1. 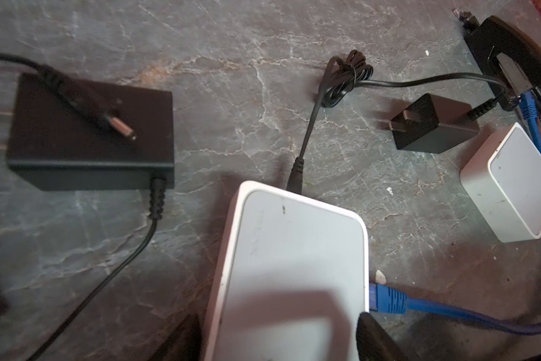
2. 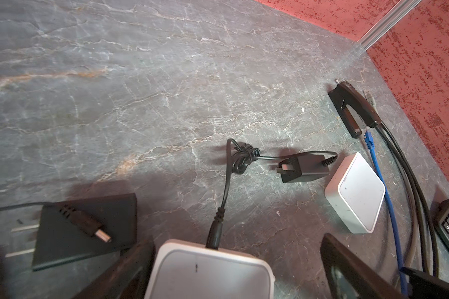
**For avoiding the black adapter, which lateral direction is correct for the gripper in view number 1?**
Right

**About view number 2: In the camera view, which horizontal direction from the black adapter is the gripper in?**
Left

